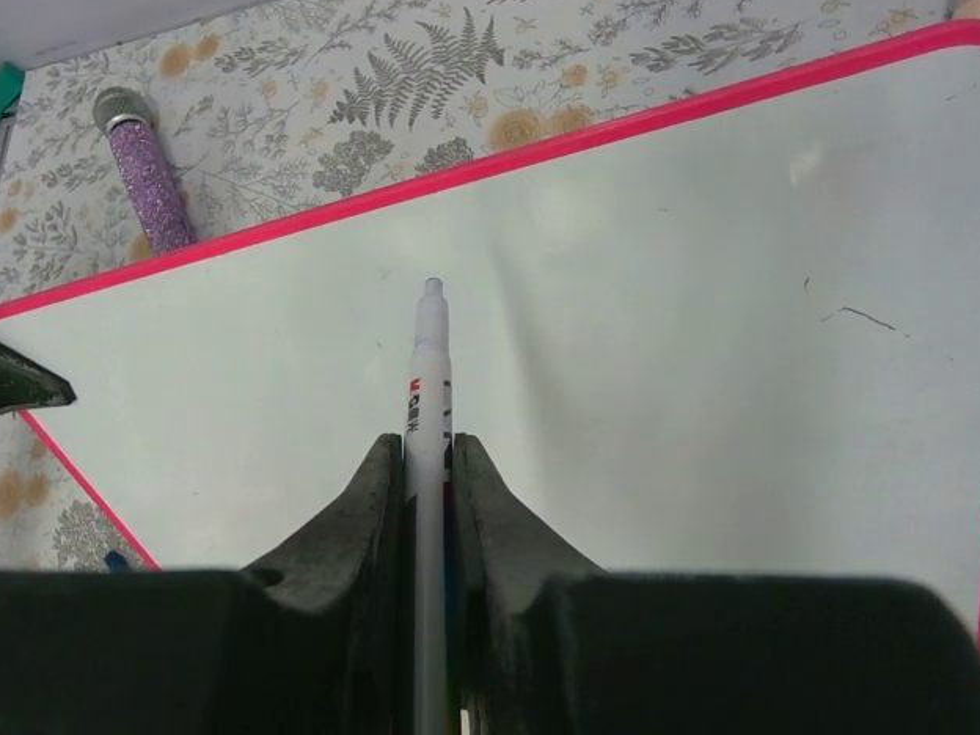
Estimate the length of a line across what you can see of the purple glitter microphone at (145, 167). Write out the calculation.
Physical size ≈ 4.5 cm
Edge pixels: (121, 178), (167, 158)
Size in the image = √((167 - 121)² + (178 - 158)²) = 50 px
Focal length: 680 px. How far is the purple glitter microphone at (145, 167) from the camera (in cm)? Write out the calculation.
Depth = focal length · physical size / size in the image = 680 · 4.5 / 50 = 61.2 cm
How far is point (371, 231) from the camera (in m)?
0.255
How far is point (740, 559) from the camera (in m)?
0.292
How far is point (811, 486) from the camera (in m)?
0.264
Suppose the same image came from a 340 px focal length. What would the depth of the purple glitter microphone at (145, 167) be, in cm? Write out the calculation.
Depth = focal length · physical size / size in the image = 340 · 4.5 / 50 = 30.6 cm
